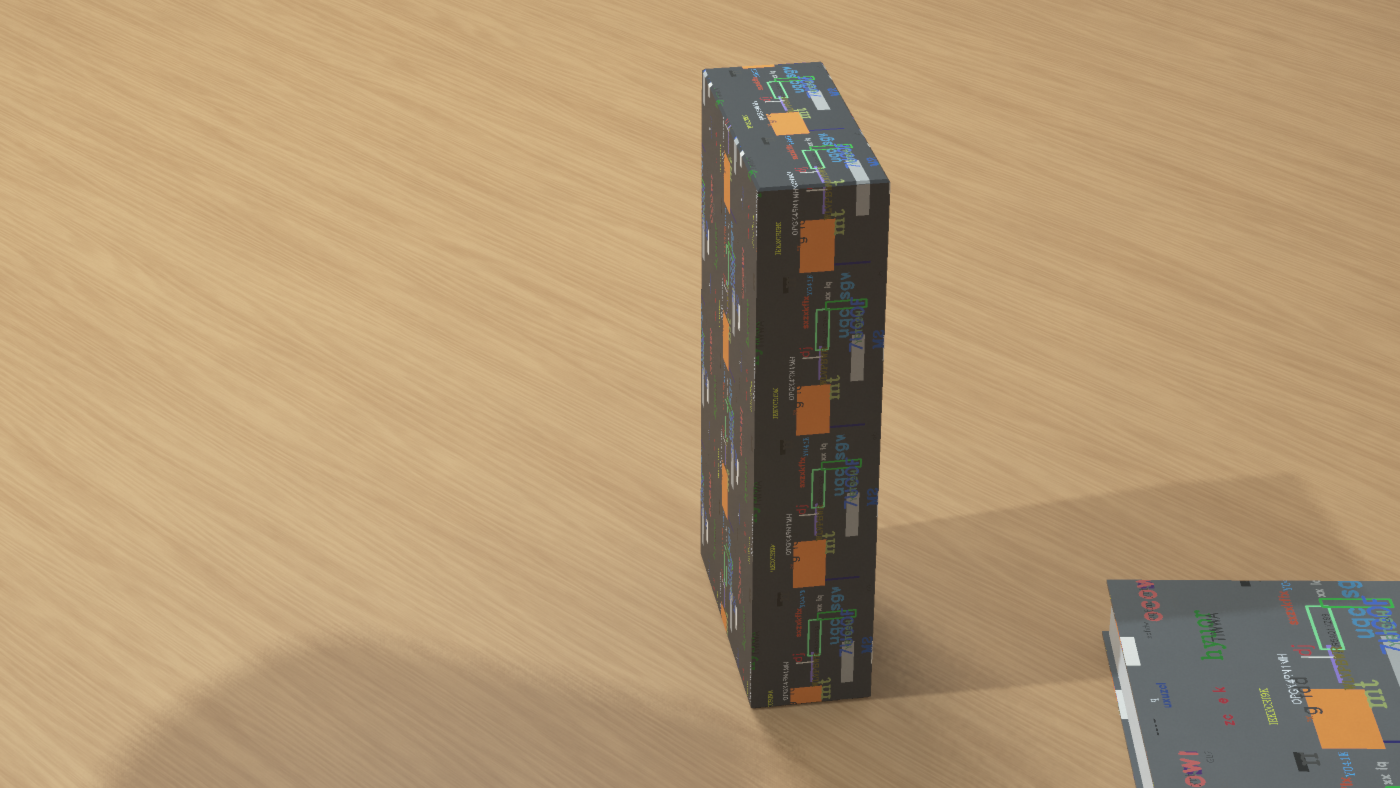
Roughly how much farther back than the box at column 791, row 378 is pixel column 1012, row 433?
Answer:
0.205 m
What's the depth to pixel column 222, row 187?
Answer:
1.172 m
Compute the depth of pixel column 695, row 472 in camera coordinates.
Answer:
0.959 m
